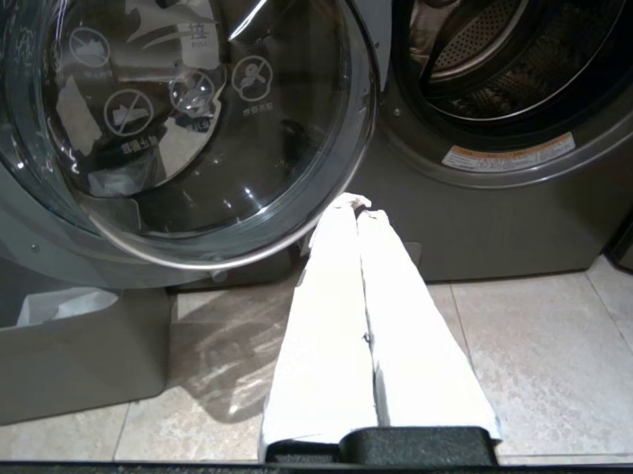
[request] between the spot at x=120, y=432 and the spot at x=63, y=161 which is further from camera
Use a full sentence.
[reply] Seen from the camera, of the spot at x=120, y=432 and the spot at x=63, y=161 the further one is the spot at x=120, y=432.
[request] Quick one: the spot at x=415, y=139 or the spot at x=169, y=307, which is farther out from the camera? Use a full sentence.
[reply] Between the spot at x=169, y=307 and the spot at x=415, y=139, the greater distance from the camera belongs to the spot at x=169, y=307.
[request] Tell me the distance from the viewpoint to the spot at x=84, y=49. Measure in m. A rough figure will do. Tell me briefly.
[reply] The scene depth at the spot at x=84, y=49 is 0.41 m.
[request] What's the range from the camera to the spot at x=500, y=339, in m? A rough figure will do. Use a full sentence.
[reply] The spot at x=500, y=339 appears at a camera distance of 0.92 m.
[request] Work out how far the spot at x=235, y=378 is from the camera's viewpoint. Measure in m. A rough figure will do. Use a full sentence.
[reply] The estimated depth of the spot at x=235, y=378 from the camera is 0.87 m.
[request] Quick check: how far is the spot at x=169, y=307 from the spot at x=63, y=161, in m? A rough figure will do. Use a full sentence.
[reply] The spot at x=169, y=307 and the spot at x=63, y=161 sit about 0.61 m from each other.
